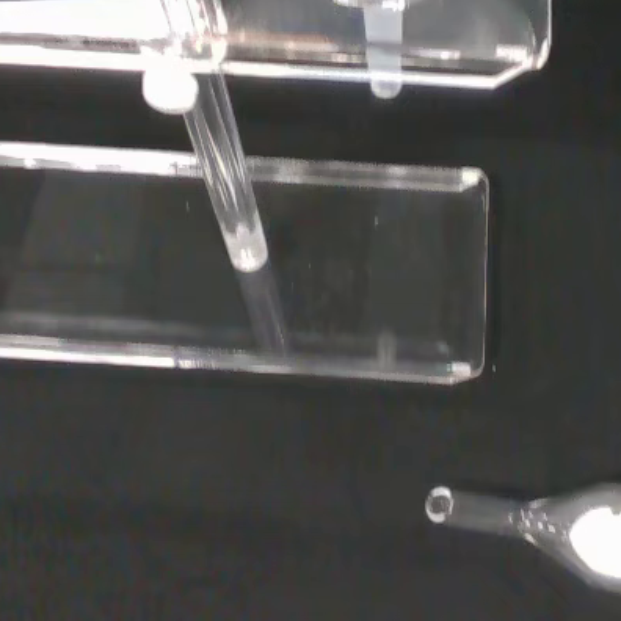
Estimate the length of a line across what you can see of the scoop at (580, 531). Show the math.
Actual size ≈ 3.0 cm
Endpoints: (573, 573), (589, 488)
Size in pixels = √((589 - 573)² + (573 - 488)²) = 86 px
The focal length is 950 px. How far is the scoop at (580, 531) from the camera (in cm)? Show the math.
Depth = focal length × actual size / size in pixels = 950 × 3.0 / 86 = 33.1 cm
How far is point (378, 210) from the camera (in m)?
0.414
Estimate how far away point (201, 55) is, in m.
0.226
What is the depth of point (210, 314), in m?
0.391
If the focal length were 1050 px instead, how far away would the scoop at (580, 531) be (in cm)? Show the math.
Depth = focal length × actual size / size in pixels = 1050 × 3.0 / 86 = 36.6 cm
